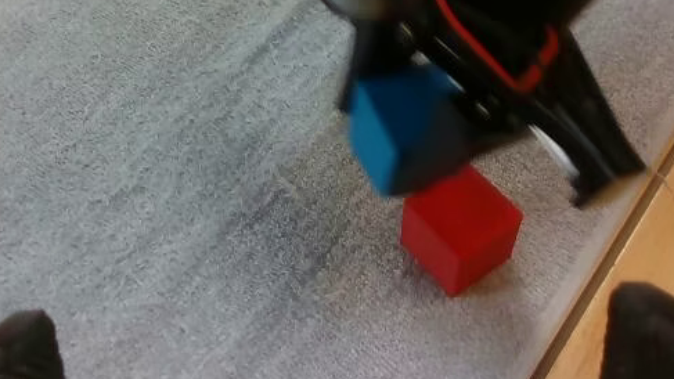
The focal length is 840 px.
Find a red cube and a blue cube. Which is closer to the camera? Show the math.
Red cube: pixel (462, 230), depth ≈ 38.3 cm
Blue cube: pixel (397, 130), depth ≈ 33.9 cm
Compare the depths: 33.9 < 38.3
Answer: blue cube
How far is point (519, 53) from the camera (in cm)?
27.5
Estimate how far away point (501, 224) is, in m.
0.384
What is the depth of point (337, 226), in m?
0.433
